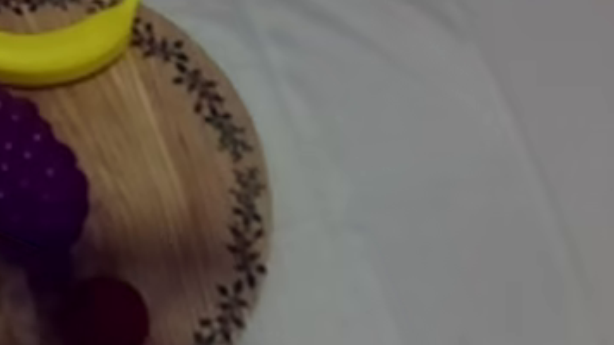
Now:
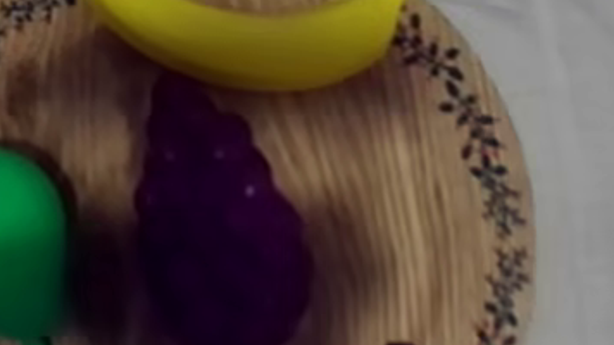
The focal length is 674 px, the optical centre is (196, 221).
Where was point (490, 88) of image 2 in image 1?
[210, 62]
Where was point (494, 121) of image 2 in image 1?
[215, 84]
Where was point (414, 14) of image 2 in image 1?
[148, 23]
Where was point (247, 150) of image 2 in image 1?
[34, 117]
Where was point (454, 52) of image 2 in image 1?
[179, 43]
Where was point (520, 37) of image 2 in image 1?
[233, 27]
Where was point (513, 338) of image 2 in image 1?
[261, 231]
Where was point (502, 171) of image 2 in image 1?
[228, 116]
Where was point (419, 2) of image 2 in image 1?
[151, 14]
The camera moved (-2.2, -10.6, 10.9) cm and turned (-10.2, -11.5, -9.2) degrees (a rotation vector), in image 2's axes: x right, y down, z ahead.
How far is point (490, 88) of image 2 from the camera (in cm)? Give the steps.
Same point in image 1: (210, 62)
Lens distortion: too large to triangulate
Depth: about 28.5 cm
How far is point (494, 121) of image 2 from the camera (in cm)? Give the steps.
Same point in image 1: (215, 84)
Lens distortion: too large to triangulate
Depth: about 28.5 cm
